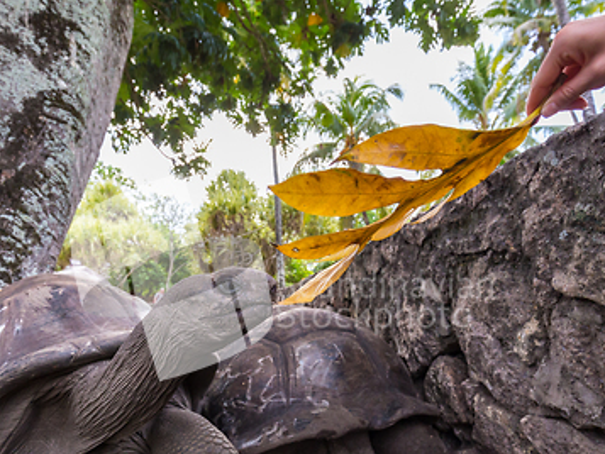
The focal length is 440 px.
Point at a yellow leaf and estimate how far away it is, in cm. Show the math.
Position in the image: (383, 190)
Opposite edges: (278, 248), (560, 82)
Size in the image = sqrt((560 - 278)^2 + (248 - 82)^2) = 327 px
Real size ≈ 34.0 cm
Distance from the camera = focal length * real size / size in the image = 440 * 34.0 / 327 = 45.7 cm
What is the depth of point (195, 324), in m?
0.645
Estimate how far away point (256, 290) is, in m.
0.604
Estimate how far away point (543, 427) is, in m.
0.660
